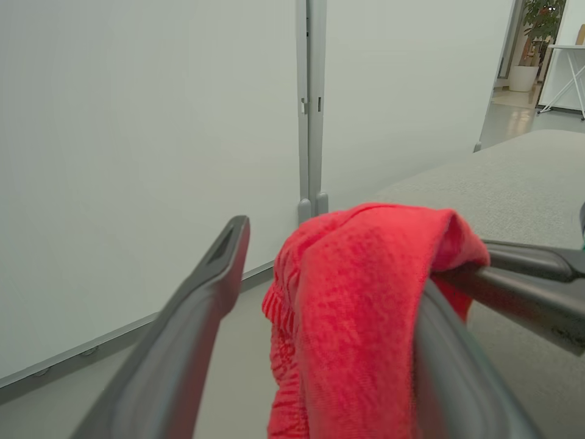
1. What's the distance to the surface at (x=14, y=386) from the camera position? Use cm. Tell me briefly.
About 59.4 cm from the camera.
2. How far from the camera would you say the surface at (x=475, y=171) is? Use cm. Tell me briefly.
Roughly 63.8 cm from the viewpoint.
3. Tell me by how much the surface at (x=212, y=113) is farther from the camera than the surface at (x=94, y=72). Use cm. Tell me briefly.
13.3 cm more distance.
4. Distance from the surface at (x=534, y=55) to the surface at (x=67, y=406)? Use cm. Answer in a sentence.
It comes to 521.1 cm.
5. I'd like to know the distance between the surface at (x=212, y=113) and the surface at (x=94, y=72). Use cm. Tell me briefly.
Just about 19.8 cm.
